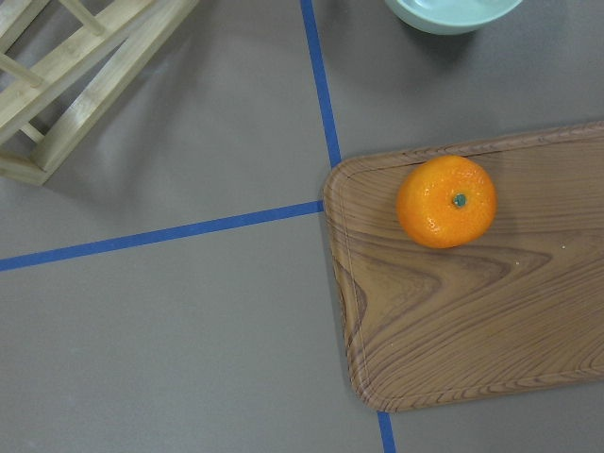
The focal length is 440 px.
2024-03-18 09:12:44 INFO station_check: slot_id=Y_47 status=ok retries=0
camera to the spot at (378, 173) distance pls
Answer:
0.370 m
Determine whether the orange at (446, 200) or the spot at (470, 403) is closer to the camera.
Answer:
The orange at (446, 200)
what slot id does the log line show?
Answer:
Y_47
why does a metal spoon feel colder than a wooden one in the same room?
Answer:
metal conducts heat away from your hand faster than wood does, so it feels colder even at the same temperature.
Depth to the spot at (122, 327), please.
Answer:
0.377 m
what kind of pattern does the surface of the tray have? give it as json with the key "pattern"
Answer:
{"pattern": "wood grain"}
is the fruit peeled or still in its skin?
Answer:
still in its skin
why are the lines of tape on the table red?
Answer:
they're actually blue, not red.
Give the depth of the spot at (128, 364) relative to the camera.
Answer:
0.376 m
